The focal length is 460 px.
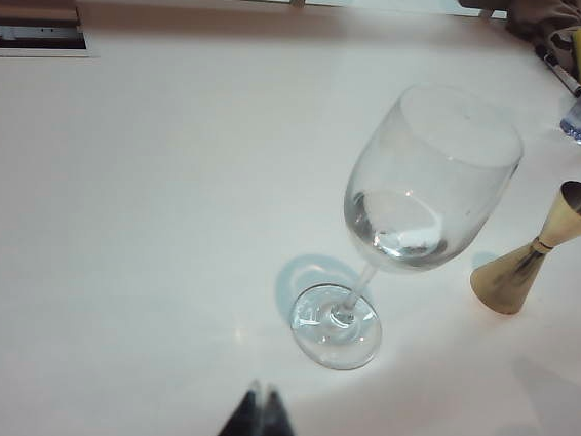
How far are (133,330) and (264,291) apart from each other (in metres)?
0.100

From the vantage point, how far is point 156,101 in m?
0.494

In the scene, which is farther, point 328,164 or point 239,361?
point 328,164

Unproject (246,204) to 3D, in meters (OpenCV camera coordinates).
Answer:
(-0.040, -0.012, 0.429)

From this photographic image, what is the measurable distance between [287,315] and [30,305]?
0.587ft

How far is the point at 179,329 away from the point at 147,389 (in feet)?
0.150

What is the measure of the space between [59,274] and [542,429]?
378 millimetres

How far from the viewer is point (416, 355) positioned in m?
0.366

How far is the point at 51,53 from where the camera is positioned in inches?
19.74

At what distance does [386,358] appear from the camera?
35.8cm

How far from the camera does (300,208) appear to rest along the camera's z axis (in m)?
0.442

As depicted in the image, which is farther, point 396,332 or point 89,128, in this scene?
point 89,128

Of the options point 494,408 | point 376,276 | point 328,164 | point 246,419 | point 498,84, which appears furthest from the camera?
point 498,84

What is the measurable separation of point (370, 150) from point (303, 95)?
0.345 m

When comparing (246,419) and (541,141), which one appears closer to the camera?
(246,419)

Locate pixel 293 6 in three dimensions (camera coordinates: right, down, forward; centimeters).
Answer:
(0.4, -32.3, 71.7)

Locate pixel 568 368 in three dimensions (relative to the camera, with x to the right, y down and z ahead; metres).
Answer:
(0.238, 0.130, 0.393)

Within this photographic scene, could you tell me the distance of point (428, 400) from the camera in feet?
1.128

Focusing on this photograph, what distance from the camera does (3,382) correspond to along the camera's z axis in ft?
0.940

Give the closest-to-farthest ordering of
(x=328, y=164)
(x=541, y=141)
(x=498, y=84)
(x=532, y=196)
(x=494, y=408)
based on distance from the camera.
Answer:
(x=494, y=408)
(x=328, y=164)
(x=532, y=196)
(x=541, y=141)
(x=498, y=84)

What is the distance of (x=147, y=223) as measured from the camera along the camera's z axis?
1.276 feet

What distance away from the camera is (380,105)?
1.961 ft

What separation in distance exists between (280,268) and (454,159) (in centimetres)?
21.0
